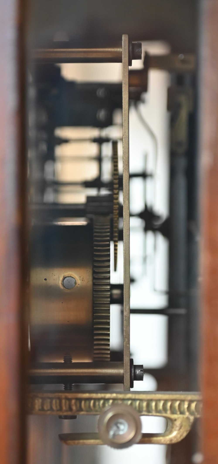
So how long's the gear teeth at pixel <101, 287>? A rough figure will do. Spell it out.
Five centimetres.
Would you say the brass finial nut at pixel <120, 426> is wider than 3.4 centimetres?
No.
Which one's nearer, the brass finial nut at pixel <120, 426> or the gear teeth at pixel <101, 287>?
The brass finial nut.
